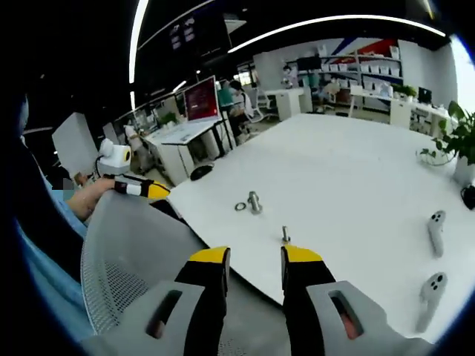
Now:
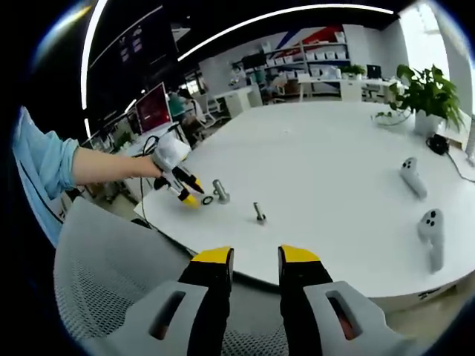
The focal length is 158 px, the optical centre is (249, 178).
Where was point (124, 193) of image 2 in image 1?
[159, 168]
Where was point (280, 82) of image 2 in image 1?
[332, 89]
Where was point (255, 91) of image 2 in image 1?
[307, 94]
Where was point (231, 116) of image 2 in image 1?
[279, 117]
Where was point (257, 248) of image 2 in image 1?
[274, 267]
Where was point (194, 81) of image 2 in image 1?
[247, 73]
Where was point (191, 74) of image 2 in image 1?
[244, 66]
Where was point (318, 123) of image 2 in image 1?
[363, 147]
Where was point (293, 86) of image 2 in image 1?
[345, 95]
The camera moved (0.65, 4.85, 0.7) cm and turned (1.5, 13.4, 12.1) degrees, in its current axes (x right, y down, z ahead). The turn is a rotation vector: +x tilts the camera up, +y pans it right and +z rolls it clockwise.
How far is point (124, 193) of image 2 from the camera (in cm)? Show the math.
Same point in image 1: (159, 168)
Lens distortion: too large to triangulate
Estimated depth ≈ 278.5 cm
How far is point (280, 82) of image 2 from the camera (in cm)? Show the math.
Same point in image 1: (332, 89)
Lens distortion: too large to triangulate
Estimated depth ≈ 405.4 cm
